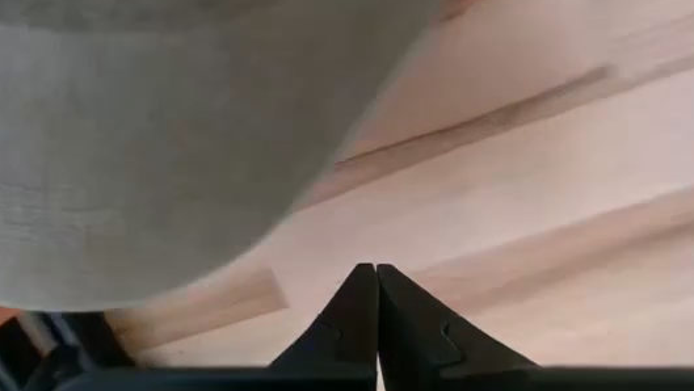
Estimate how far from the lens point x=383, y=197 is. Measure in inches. 7.2 in.
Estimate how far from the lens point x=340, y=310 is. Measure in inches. 3.0 in.
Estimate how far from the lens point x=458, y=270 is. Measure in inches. 7.4 in.
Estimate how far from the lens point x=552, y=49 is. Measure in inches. 6.3 in.
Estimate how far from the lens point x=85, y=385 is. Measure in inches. 1.3 in.
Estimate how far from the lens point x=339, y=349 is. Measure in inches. 2.5 in.
